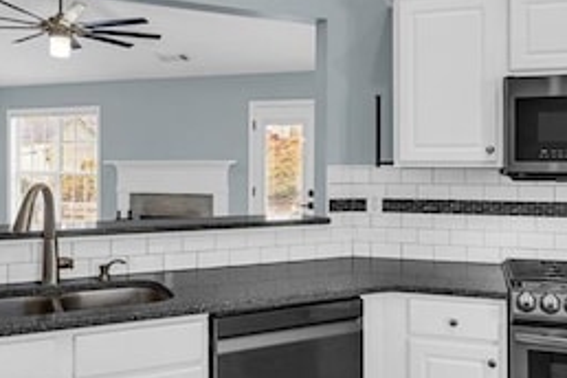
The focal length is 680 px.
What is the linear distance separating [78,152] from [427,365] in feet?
22.8

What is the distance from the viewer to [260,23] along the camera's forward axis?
614 cm

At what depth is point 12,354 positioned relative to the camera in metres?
2.03

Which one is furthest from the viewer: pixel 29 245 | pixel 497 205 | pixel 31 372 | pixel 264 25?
pixel 264 25

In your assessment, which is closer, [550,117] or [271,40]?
[550,117]

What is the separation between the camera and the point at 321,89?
3.42 m

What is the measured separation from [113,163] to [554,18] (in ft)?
21.2

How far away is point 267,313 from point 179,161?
5.71 m

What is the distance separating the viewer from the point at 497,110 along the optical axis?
292cm

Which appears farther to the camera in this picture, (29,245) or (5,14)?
(5,14)

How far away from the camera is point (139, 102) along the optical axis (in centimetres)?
828

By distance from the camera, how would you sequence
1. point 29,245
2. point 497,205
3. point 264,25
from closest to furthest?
1. point 29,245
2. point 497,205
3. point 264,25

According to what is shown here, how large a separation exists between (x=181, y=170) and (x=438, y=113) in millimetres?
5329

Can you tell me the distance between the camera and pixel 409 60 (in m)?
3.04

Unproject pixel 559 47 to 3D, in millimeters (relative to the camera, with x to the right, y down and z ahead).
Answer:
(1142, -593, 2809)

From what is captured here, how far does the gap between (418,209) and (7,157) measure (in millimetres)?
7118

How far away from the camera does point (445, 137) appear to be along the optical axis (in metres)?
3.02

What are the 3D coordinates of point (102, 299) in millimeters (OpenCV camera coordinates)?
(-686, 413, 2585)

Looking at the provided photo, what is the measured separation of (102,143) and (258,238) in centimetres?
580

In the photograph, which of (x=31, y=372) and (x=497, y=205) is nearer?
(x=31, y=372)

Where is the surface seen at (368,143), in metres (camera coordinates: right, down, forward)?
(0.42, -0.23, 3.43)

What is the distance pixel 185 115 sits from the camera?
8.05 metres

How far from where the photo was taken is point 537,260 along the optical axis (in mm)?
3174
